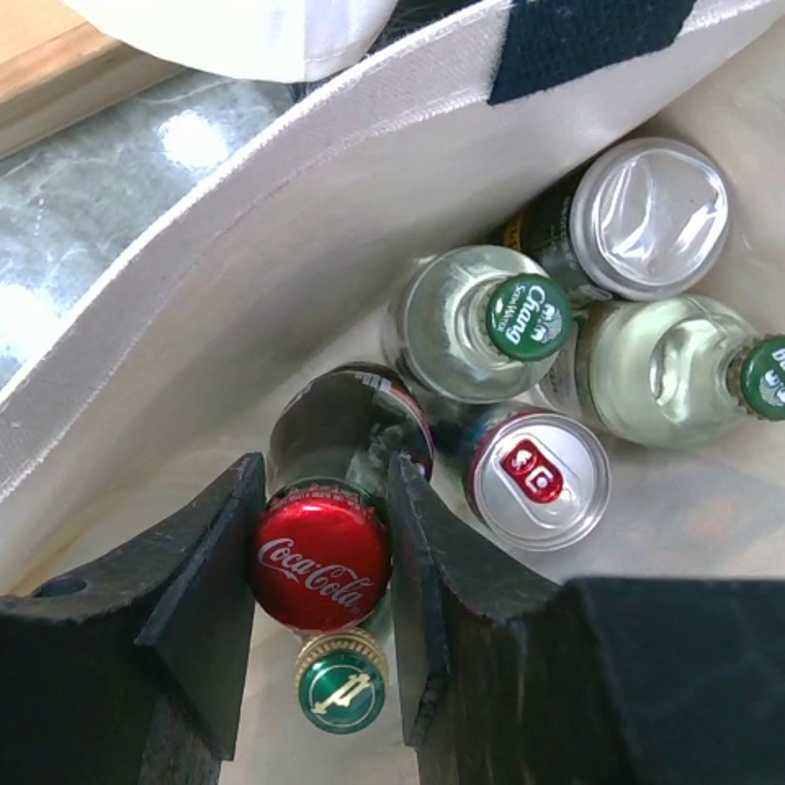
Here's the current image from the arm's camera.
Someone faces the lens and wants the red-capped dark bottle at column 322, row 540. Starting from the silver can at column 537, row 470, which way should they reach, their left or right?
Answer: Right.
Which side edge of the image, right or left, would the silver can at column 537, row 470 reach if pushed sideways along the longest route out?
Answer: Left.
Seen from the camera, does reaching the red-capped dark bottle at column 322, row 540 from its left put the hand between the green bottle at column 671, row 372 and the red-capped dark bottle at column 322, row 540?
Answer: No.
